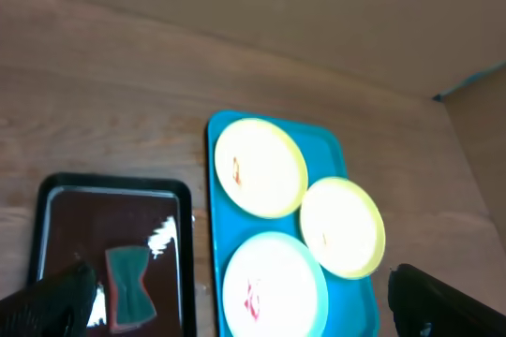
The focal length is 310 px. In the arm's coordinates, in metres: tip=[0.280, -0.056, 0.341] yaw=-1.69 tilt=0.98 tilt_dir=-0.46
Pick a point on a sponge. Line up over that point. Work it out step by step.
Sponge: pixel (132, 312)
Going straight down, the gripper lands at: (114, 300)
Error right in the picture ≈ 0.025 m
Error up in the picture ≈ -0.012 m
Picture right, in the arm's axes = (cos(yaw), sin(yaw)) = (cos(-1.69), sin(-1.69)) = (-0.119, -0.993)
Picture up, in the arm's axes = (-sin(yaw), cos(yaw)) = (0.993, -0.119)
Move = error right × picture right + error up × picture up = 0.025 × (-0.119, -0.993) + (-0.012) × (0.993, -0.119) = (-0.015, -0.023) m
New position = tip + move = (0.280, -0.056) + (-0.015, -0.023) = (0.265, -0.079) m
Length of the move = √((-0.015)² + (-0.023)²) = 0.027 m
Lined up before the move (within 0.02 m)? 0.027 ≥ 0.02, so no
